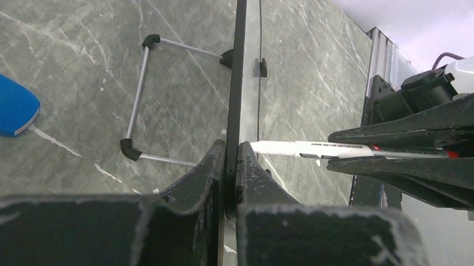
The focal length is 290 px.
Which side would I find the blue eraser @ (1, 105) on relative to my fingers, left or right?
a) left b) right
a
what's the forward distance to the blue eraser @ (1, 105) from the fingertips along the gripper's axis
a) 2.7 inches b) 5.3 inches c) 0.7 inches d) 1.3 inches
a
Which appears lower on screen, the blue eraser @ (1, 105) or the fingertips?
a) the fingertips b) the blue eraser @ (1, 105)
a
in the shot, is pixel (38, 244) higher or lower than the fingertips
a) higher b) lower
b
